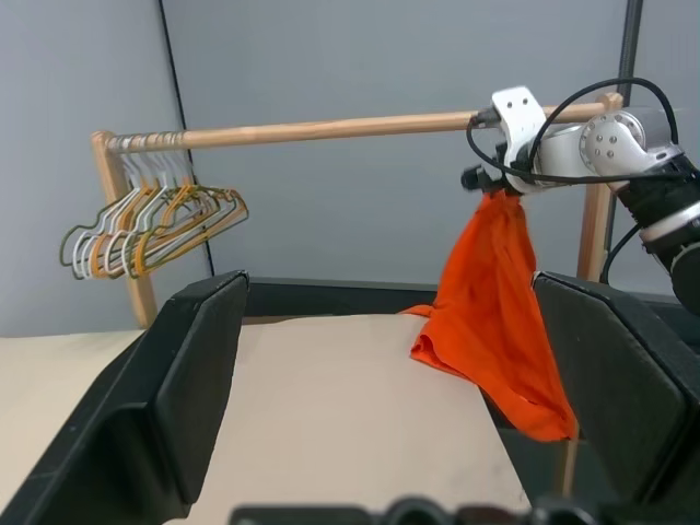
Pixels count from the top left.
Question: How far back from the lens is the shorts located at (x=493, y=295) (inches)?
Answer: Close to 23.4 inches.

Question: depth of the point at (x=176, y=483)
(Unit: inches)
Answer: Roughly 2.7 inches from the viewpoint.

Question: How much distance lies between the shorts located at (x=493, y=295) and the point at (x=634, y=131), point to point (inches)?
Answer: roughly 11.1 inches

